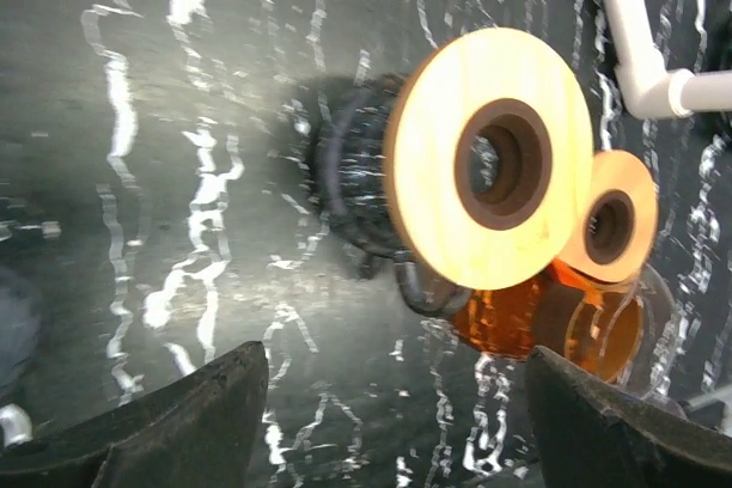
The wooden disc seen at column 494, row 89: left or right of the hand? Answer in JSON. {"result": "right"}
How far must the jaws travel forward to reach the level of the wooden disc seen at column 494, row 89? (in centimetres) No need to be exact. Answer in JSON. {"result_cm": 14}
